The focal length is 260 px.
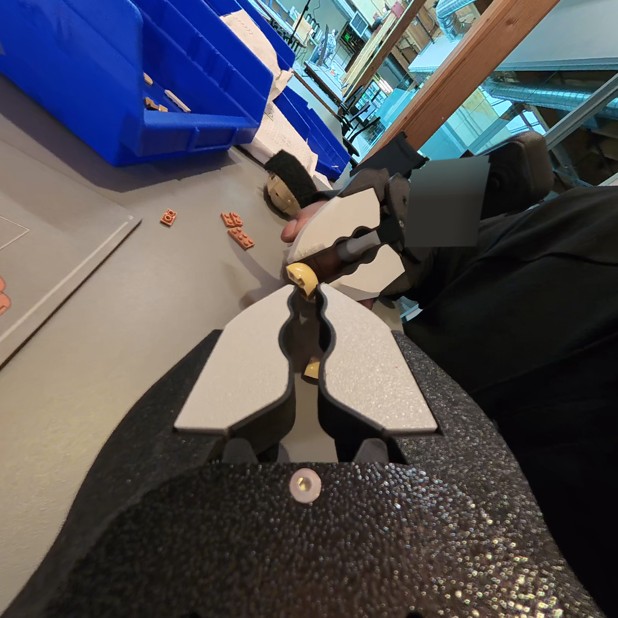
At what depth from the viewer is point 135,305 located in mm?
154

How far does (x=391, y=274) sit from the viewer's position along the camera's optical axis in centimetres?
18.8

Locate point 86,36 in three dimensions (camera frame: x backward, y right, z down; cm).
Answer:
(-15.1, -13.0, -15.9)

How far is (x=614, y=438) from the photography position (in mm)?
176

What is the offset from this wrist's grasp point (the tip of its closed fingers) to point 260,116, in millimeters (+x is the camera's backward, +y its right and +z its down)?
(-182, -60, -230)

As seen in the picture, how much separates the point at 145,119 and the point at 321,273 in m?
0.17

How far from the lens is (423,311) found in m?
0.38

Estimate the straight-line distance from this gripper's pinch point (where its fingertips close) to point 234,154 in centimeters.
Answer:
31.2

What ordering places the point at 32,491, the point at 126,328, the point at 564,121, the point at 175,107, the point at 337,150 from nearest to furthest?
the point at 32,491 → the point at 126,328 → the point at 175,107 → the point at 337,150 → the point at 564,121

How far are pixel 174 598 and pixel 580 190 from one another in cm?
47.6

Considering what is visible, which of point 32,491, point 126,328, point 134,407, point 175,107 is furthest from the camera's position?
point 175,107

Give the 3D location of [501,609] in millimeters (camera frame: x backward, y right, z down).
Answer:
(-36, 27, 42)

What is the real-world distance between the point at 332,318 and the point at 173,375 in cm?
5.7

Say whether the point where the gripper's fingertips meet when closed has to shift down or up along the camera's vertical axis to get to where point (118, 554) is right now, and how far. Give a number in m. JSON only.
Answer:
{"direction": "down", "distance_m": 0.049}

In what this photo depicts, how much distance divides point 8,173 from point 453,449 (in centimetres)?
24.9

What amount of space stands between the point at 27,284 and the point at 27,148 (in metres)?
0.11

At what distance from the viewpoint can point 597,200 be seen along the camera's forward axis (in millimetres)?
283

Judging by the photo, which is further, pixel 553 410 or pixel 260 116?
pixel 260 116

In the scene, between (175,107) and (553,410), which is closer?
(553,410)

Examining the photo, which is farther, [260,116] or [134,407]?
[260,116]

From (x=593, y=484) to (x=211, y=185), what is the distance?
1.316 feet

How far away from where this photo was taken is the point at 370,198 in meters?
0.18

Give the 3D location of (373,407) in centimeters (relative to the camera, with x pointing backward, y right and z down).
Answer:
(-6.8, 1.7, 2.6)

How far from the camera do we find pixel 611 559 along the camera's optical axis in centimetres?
15.9

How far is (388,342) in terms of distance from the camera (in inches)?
3.51

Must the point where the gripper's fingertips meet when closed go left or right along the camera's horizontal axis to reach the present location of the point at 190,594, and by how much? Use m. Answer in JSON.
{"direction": "left", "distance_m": 0.016}

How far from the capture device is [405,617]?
0.118 ft
